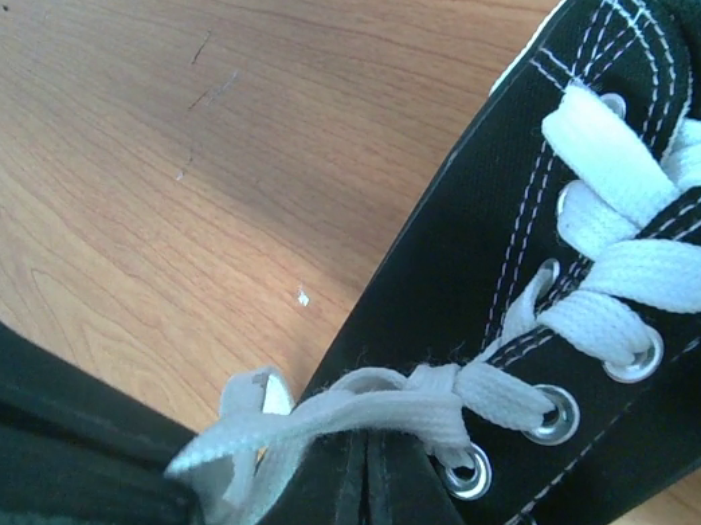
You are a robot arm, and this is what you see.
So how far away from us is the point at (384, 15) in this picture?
Roughly 17.8 centimeters
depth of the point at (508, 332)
Roughly 9.2 centimeters
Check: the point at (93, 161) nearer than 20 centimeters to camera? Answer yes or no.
No
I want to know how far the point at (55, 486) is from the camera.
Roughly 6.4 centimeters
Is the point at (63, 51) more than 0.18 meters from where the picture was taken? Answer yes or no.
Yes
